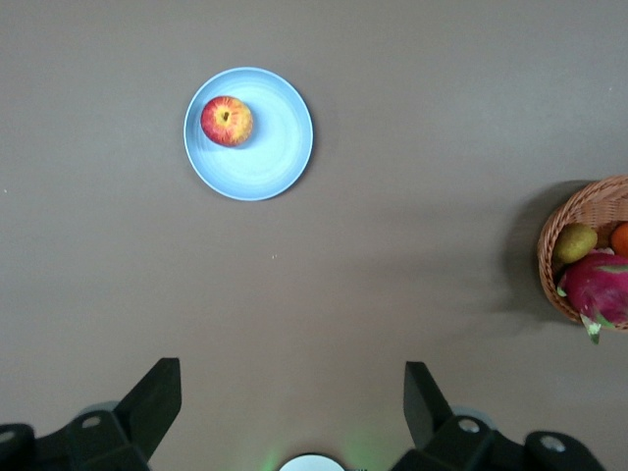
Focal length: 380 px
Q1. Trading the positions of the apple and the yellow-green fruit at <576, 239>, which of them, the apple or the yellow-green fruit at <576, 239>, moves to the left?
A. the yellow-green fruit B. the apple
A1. A

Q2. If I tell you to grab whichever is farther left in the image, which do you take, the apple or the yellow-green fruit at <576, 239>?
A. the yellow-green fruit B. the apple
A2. B

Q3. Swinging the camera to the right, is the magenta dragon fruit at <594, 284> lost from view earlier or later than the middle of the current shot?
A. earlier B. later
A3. B

